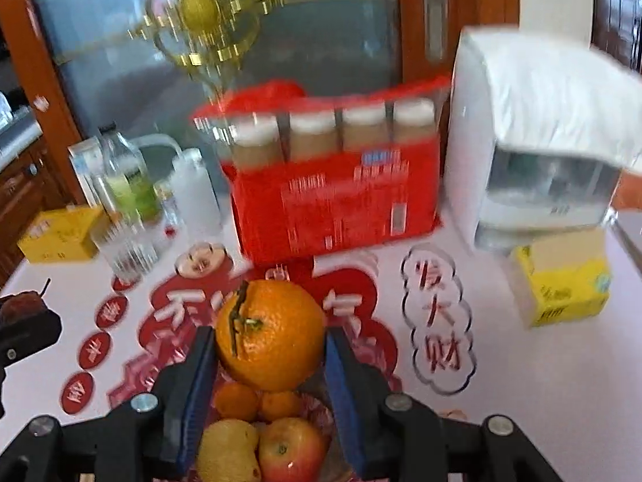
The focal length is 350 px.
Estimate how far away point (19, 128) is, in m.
1.28
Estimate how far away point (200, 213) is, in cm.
54.5
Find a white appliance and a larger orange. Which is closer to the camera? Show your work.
White appliance: pixel (550, 118), depth ≈ 26.1 cm
Larger orange: pixel (279, 324), depth ≈ 10.3 cm
Compare the depths: 10.3 < 26.1
Closer: larger orange
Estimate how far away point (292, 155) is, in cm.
40.2
